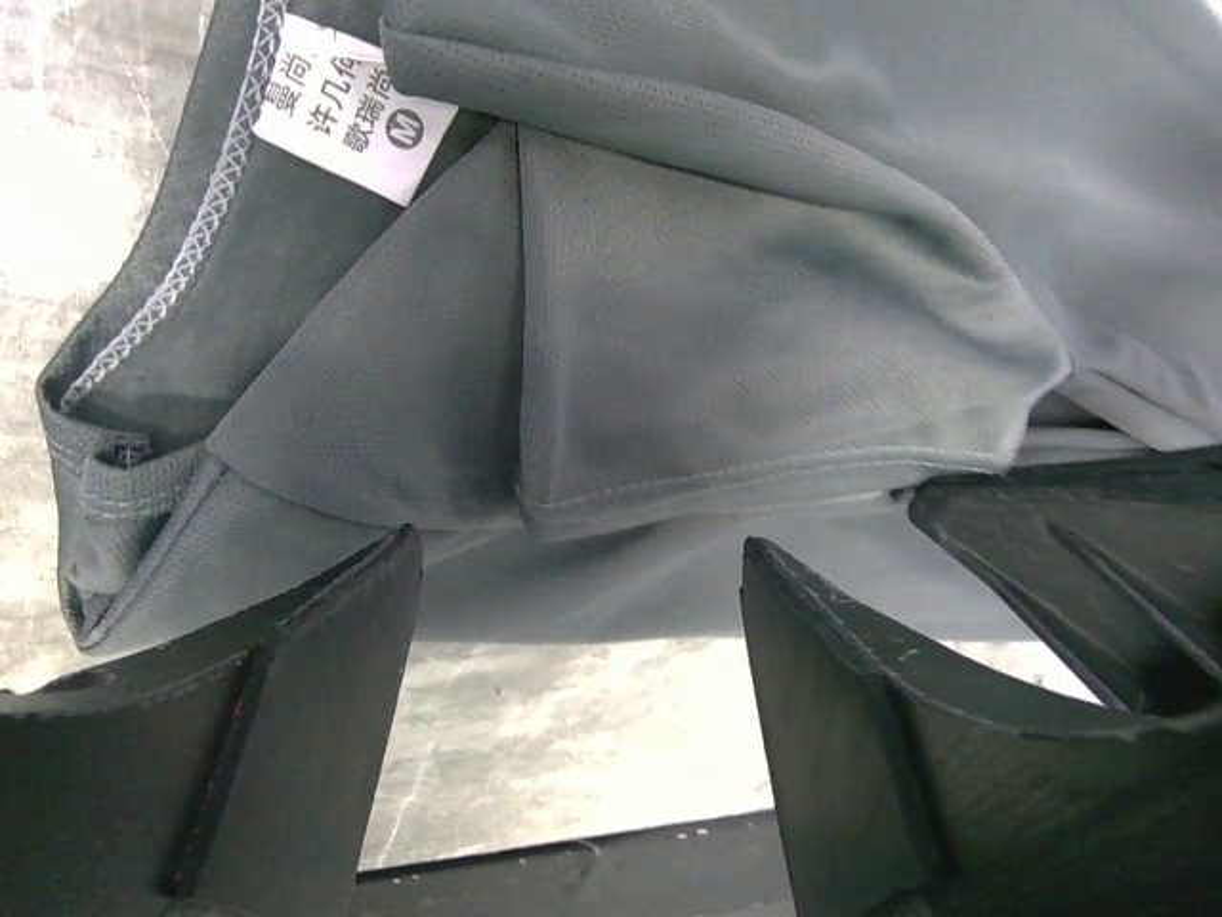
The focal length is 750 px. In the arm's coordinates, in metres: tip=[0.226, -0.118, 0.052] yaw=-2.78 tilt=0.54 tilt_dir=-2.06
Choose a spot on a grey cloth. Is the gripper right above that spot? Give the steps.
Grey cloth: at (760, 268)
Spot straight below the gripper: (552, 513)
Error right in the picture: about 0.055 m
Error up in the picture: about 0.044 m
Picture right, in the arm's axes = (cos(yaw), sin(yaw)) = (cos(-2.78), sin(-2.78)) = (-0.935, -0.354)
Picture up, in the arm's axes = (-sin(yaw), cos(yaw)) = (0.354, -0.935)
Move = error right * picture right + error up * picture up = 0.055 * (-0.935, -0.354) + 0.044 * (0.354, -0.935) = (-0.036, -0.061) m
Target = tip + move = (0.226, -0.118) + (-0.036, -0.061) = (0.190, -0.179) m
Length of the move = sqrt((-0.036)^2 + (-0.061)^2) = 0.071 m
Lined up (within 0.02 m)? 0.071 >= 0.02, so no
